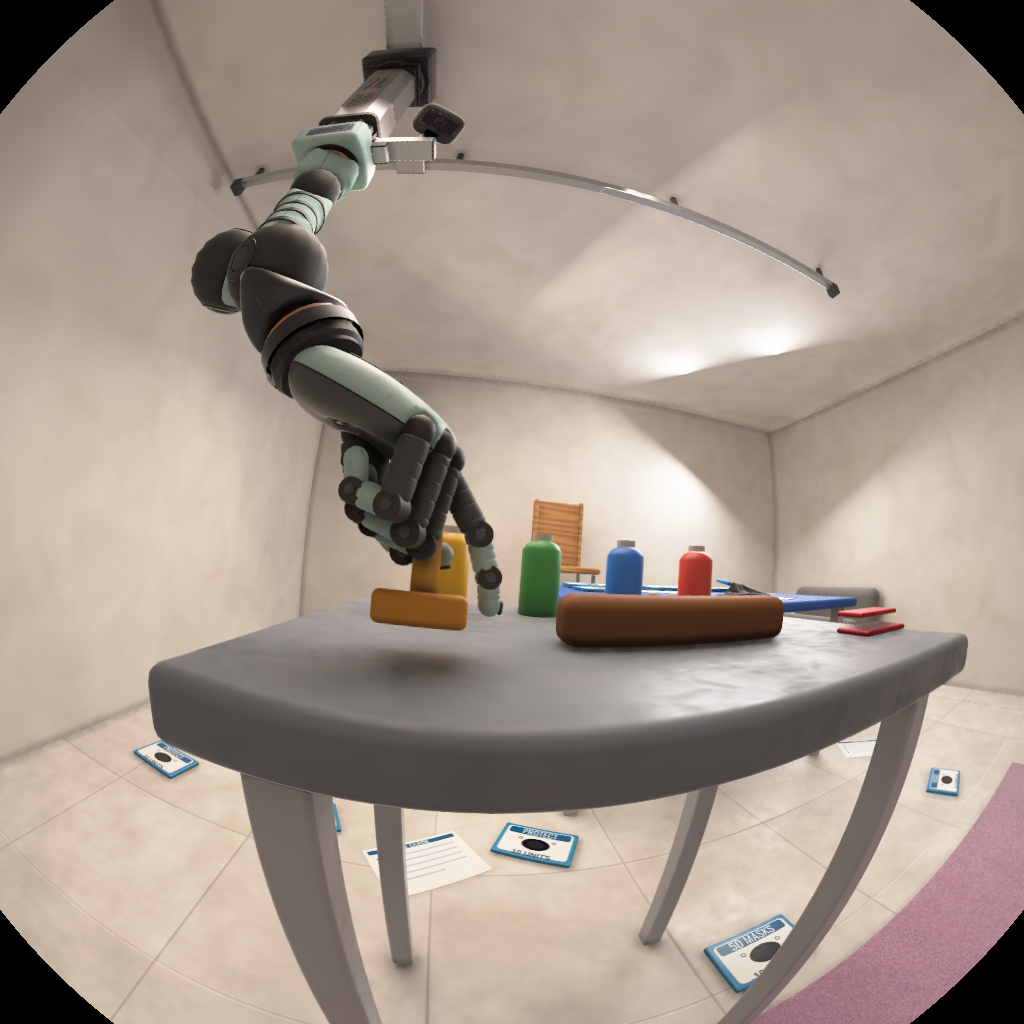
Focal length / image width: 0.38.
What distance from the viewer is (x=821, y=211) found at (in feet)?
3.354

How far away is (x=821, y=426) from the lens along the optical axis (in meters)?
2.974

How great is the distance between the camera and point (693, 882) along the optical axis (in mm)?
589

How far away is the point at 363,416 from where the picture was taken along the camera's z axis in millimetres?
166

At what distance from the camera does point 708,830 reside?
0.806 meters

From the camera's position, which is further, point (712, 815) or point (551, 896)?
point (712, 815)

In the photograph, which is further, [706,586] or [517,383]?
[517,383]

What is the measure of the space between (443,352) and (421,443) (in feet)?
10.231

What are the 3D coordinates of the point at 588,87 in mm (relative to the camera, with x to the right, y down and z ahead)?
(276, -1533, 786)

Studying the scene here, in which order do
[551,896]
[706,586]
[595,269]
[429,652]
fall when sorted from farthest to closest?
[595,269], [551,896], [706,586], [429,652]

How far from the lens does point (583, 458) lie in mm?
3431

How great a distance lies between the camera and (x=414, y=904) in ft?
1.758

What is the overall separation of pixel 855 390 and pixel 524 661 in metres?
3.974

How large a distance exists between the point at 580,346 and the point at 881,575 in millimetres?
3142

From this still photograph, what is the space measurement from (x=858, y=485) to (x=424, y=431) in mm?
3903

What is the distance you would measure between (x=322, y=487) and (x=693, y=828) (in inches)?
132.56

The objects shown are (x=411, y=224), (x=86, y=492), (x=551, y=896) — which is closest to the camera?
(x=551, y=896)

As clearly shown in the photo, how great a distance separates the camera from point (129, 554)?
1.027 m

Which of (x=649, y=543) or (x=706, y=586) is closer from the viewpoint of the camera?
(x=706, y=586)

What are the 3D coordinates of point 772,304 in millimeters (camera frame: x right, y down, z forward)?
(1620, -1290, 1812)

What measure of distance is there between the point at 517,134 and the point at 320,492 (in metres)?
2.968

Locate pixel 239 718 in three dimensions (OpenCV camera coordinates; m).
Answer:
(-0.099, 0.075, 0.104)

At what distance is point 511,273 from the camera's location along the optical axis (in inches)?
78.27
